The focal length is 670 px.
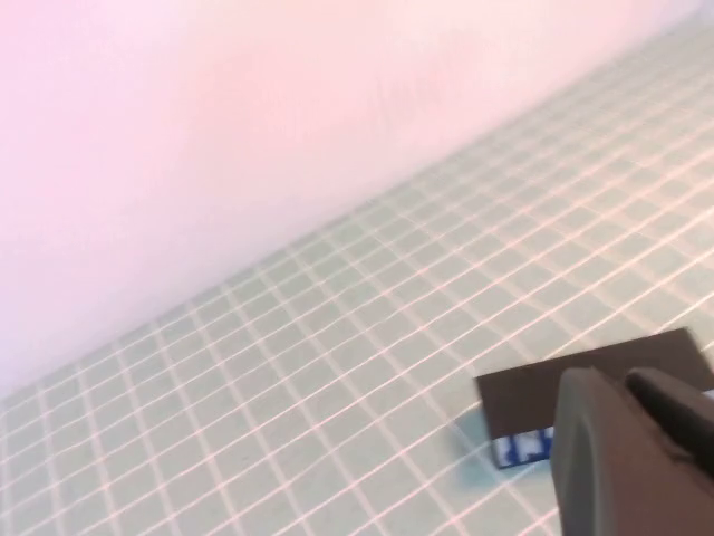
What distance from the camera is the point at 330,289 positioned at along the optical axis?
0.78 m

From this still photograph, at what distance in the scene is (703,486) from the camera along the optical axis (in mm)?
76

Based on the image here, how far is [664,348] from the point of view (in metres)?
0.52

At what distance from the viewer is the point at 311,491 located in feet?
1.85

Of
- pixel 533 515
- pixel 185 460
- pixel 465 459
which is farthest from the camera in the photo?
pixel 185 460

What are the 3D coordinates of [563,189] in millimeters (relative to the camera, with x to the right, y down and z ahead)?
(246, -104, 790)

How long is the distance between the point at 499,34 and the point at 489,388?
1.749ft

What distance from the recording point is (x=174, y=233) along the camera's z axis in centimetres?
80.8

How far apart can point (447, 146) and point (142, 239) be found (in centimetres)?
42.1

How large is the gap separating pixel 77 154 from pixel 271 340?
0.925 ft

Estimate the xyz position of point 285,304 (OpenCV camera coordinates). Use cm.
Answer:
(-7.9, 3.1, 78.6)

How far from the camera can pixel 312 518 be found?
544 mm

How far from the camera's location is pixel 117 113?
2.321 ft

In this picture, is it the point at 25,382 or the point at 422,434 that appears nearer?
the point at 422,434

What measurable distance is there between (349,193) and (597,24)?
1.389 feet

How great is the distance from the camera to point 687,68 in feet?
3.00

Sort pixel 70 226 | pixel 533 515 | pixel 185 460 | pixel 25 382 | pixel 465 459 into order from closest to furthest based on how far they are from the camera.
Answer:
pixel 533 515 → pixel 465 459 → pixel 185 460 → pixel 70 226 → pixel 25 382

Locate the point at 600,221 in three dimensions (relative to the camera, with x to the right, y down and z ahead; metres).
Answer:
(0.264, -0.060, 0.722)

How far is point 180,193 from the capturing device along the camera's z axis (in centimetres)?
78.6

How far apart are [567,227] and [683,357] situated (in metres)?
0.25

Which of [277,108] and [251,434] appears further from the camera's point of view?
[277,108]

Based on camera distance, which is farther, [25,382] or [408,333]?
[25,382]

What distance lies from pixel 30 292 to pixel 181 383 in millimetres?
206
